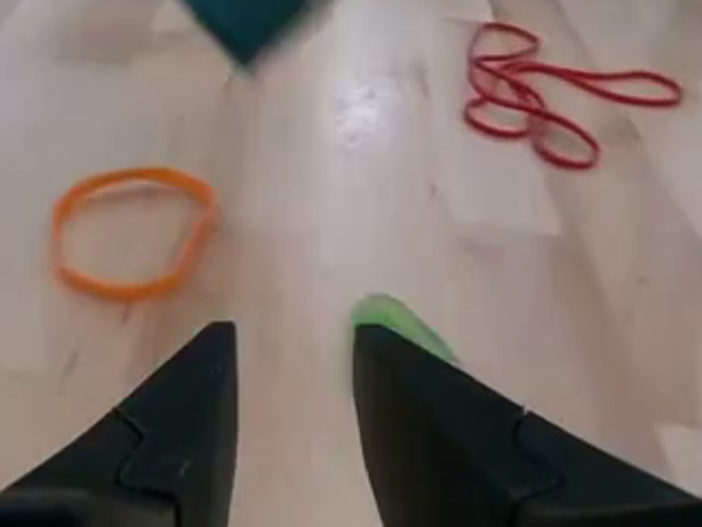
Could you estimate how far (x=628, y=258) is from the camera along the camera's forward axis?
10.45 inches

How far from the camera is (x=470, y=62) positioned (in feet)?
1.202

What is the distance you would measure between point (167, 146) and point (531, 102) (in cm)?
17.3

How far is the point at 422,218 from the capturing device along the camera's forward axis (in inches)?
10.36

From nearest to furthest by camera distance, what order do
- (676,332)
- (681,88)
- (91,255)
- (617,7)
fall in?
(91,255)
(676,332)
(681,88)
(617,7)

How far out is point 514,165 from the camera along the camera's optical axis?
0.299m

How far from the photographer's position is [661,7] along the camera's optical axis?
0.468 meters

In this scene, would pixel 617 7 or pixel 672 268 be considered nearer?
pixel 672 268

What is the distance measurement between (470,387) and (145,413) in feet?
0.120

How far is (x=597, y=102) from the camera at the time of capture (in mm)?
356

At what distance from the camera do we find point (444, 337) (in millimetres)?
220

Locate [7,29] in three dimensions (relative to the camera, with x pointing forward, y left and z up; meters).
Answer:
(0.322, 0.168, 0.115)

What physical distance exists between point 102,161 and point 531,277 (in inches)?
6.23

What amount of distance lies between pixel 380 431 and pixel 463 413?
19 millimetres

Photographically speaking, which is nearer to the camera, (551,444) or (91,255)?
(551,444)

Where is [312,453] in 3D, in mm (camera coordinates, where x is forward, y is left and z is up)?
(181, 10, -48)

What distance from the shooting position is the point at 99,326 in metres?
0.198
